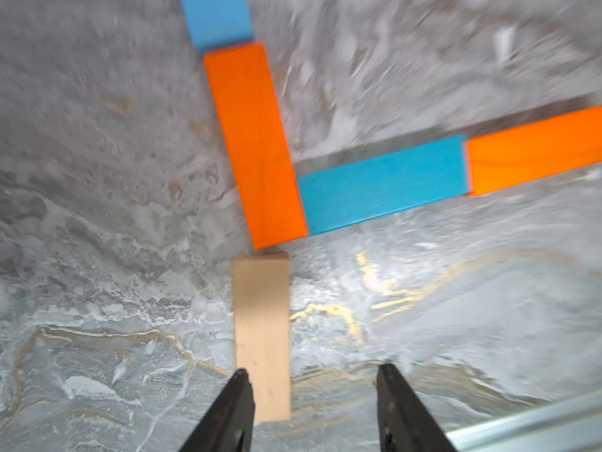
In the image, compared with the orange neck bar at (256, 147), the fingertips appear lower.
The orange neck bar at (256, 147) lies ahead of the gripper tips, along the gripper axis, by 7 cm.
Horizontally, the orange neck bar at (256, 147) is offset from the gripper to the left.
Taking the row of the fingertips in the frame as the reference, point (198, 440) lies below it.
